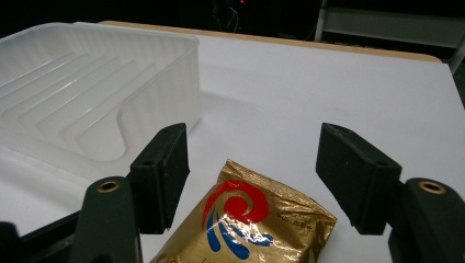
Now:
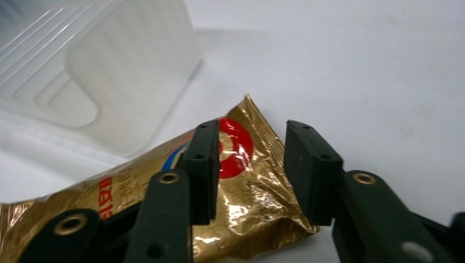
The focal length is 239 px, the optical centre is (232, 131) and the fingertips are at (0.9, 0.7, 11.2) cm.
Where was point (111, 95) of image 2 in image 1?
[137, 140]
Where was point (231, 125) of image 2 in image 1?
[235, 183]
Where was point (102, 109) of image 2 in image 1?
[128, 149]
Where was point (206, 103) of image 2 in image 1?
[202, 155]
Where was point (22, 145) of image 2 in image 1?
[9, 168]
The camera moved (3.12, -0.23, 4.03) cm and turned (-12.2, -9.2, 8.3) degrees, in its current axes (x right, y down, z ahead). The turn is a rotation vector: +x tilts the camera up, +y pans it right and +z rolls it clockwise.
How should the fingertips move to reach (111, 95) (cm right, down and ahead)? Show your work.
Match in image 1: (137, 140)
Lens distortion: small
With the camera's turn undone = (137, 140) rotated by (12.2, 9.2, -8.3) degrees = (177, 100)
Disparity in x = 177 − 111 = 66 px
Pixels from centre = 177 − 232 = -55 px
Depth = (focal length × move right − pixels from centre × move ahead) / disparity = (239 × 3.12 − (-55) × 4.03) / 66 = (745.68 − (-221.65)) / 66 = 967.33 / 66 = 14.7 cm
Right of the camera = (x − centre x) × depth / focal length = (111 − 232) × 14.7 / 239 = -7.4 cm
Down from the camera = (y − centre y) × depth / focal length = (95 − 131) × 14.7 / 239 = -2.2 cm
From the fingertips = (right, down, depth) − fingertips = (-7.4, -2.2, 14.7) − (0.9, 0.7, 11.2) = (-8.3, -2.9, 3.5) cm
Would closing now pinch that exact spot? no
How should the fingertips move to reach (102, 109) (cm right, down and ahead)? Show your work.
Match in image 1: (128, 149)
Lens distortion: small
With the camera's turn undone = (128, 149) rotated by (12.2, 9.2, -8.3) degrees = (171, 110)
Disparity in x = 171 − 102 = 69 px
Pixels from centre = 171 − 232 = -61 px
Depth = (focal length × move right − pixels from centre × move ahead) / disparity = (239 × 3.12 − (-61) × 4.03) / 69 = (745.68 − (-245.83)) / 69 = 991.51 / 69 = 14.4 cm
Right of the camera = (x − centre x) × depth / focal length = (102 − 232) × 14.4 / 239 = -7.8 cm
Down from the camera = (y − centre y) × depth / focal length = (109 − 131) × 14.4 / 239 = -1.3 cm
From the fingertips = (right, down, depth) − fingertips = (-7.8, -1.3, 14.4) − (0.9, 0.7, 11.2) = (-8.7, -2.0, 3.2) cm
Would closing now pinch that exact spot? no
